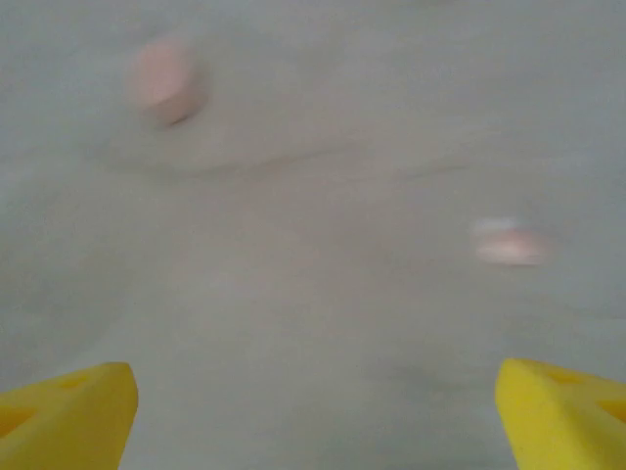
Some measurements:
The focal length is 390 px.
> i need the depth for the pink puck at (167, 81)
0.249 metres.
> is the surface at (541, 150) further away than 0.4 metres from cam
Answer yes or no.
No.
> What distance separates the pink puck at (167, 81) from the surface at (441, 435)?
0.254 metres.
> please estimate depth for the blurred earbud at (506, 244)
0.184 metres.
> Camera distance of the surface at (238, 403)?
0.190 metres.
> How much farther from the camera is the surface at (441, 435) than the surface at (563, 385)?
0.092 metres.
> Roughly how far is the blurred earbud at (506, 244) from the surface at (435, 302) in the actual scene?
0.043 metres.
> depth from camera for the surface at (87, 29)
0.331 metres.
